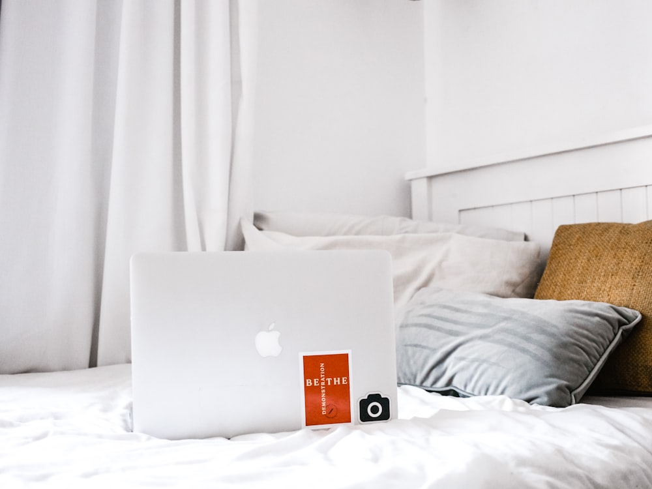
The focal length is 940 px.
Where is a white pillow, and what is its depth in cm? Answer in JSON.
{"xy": [428, 259], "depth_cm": 197.1}
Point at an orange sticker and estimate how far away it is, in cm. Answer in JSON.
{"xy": [326, 388], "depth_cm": 126.4}
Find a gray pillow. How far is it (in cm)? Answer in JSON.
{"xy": [506, 345], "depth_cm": 150.3}
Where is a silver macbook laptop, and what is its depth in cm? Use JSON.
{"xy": [260, 341], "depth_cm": 126.1}
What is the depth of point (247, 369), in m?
1.252
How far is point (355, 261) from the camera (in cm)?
130.5
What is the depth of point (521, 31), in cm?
229.5
